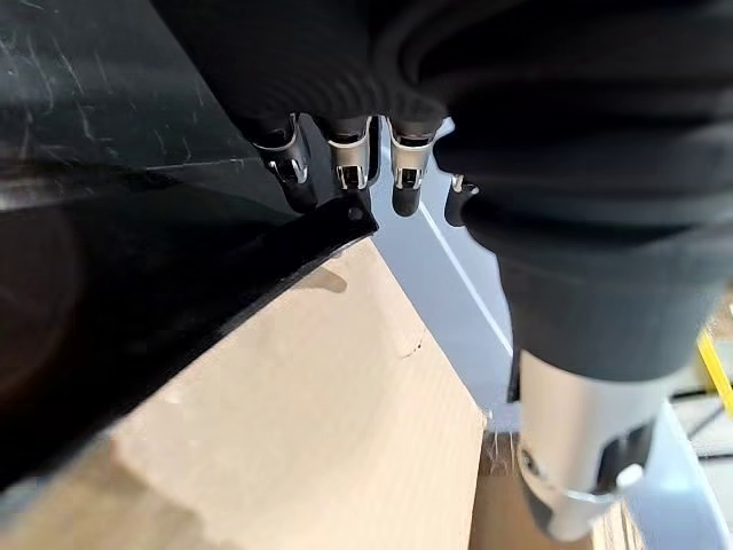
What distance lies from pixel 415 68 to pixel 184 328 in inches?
3.11

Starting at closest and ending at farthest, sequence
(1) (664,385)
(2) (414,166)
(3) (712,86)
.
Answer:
(3) (712,86), (1) (664,385), (2) (414,166)

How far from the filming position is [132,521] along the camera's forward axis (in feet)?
0.244

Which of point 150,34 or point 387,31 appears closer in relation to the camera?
point 387,31

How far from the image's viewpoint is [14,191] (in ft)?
0.274

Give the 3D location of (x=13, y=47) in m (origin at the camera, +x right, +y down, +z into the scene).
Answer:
(-0.093, -0.064, 0.090)

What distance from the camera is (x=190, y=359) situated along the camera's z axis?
9.0 centimetres

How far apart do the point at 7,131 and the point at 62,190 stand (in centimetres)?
1.9

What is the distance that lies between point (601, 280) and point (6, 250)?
116 mm

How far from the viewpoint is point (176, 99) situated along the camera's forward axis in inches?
4.71

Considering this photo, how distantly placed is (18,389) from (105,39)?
102mm

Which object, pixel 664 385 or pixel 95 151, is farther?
pixel 95 151

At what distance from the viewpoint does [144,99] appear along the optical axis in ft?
0.367

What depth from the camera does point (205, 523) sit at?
0.084 metres

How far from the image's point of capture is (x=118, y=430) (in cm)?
7.8

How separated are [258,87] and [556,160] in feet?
0.193

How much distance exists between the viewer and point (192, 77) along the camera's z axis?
0.125 m

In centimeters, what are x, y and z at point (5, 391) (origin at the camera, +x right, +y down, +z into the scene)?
(-7.2, 1.9, 6.9)

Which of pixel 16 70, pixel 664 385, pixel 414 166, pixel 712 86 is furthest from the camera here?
pixel 414 166

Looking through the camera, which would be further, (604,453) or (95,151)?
(95,151)

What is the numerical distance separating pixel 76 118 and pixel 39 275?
48 mm

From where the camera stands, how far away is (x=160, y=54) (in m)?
0.118

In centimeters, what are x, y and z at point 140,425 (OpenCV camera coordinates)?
(-5.3, 2.9, 8.1)
